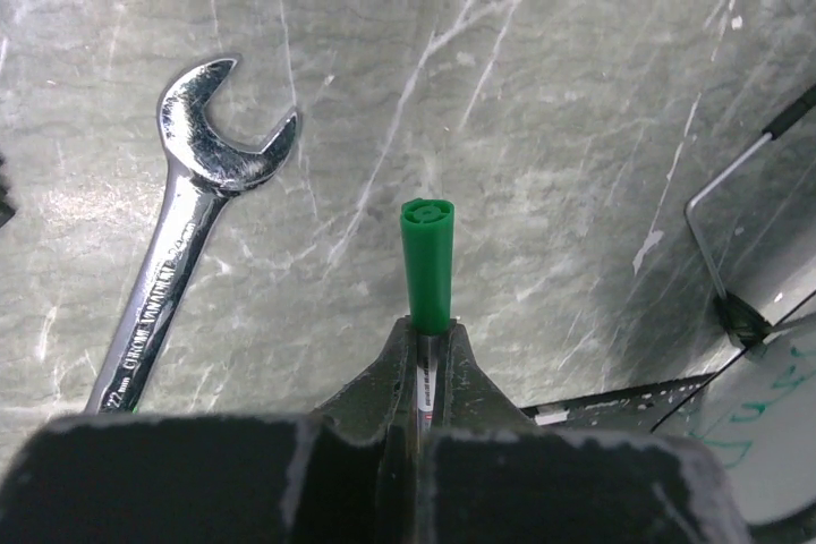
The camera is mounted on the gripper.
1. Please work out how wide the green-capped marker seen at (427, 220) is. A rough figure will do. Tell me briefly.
The real-world width of the green-capped marker seen at (427, 220) is close to 1 cm.
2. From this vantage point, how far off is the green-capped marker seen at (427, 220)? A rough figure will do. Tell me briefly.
The green-capped marker seen at (427, 220) appears at a camera distance of 10 cm.
